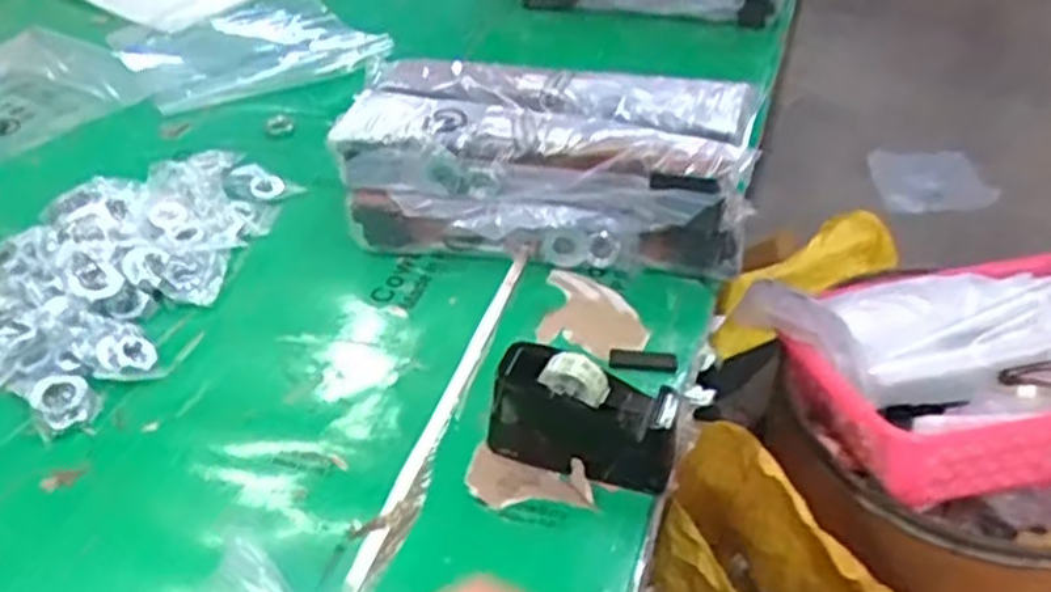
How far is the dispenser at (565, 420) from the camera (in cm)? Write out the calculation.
Edges: (493, 396), (676, 438)
True size ≈ 11.8 cm
Size in pixels = √((676 − 493)² + (438 − 396)²) = 188 px
Focal length ≈ 930 px
Depth = focal length × true size ÷ size in pixels = 930 × 11.8 ÷ 188 = 58.4 cm
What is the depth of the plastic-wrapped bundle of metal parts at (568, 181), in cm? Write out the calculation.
Edges: (326, 139), (751, 170)
True size ≈ 35.5 cm
Size in pixels = √((751 − 326)² + (170 − 139)²) = 426 px
Depth = focal length × true size ÷ size in pixels = 930 × 35.5 ÷ 426 = 77.5 cm
